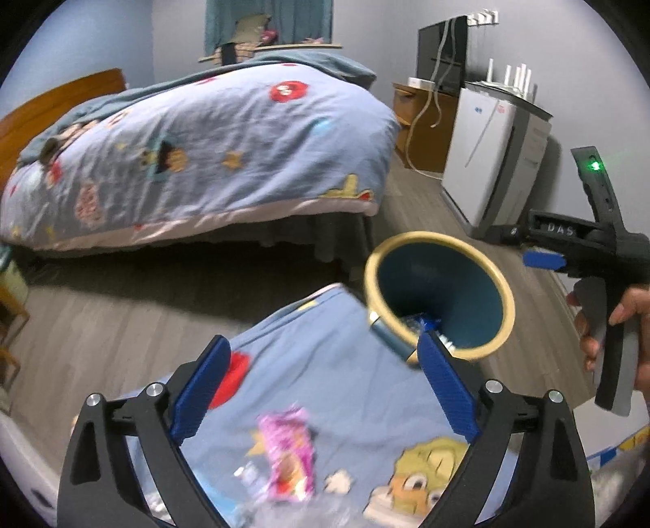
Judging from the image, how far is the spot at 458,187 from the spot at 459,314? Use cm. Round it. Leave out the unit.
72
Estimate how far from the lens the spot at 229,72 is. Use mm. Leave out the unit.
503
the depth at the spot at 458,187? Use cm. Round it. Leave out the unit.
95
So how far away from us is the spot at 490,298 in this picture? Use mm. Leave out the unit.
379
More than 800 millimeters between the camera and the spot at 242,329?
No.
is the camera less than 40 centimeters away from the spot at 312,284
No.
